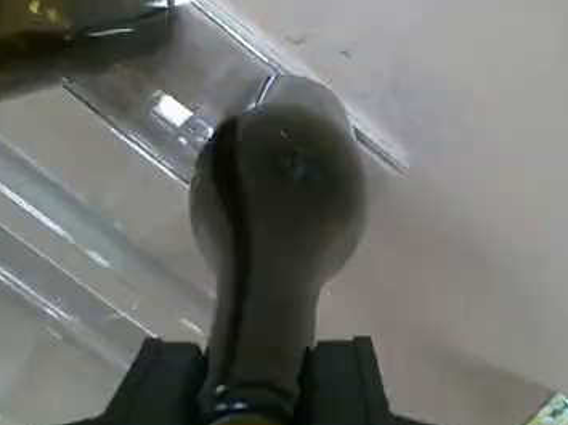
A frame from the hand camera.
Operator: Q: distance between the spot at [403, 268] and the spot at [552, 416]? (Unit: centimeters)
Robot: around 17 cm
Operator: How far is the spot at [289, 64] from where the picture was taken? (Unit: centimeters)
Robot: around 43 cm
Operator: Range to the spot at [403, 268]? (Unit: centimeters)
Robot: around 47 cm
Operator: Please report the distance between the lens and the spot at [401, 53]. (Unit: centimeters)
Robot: around 42 cm
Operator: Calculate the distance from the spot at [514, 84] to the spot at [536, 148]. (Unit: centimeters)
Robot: around 5 cm
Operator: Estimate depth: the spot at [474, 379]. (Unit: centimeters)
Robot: around 49 cm
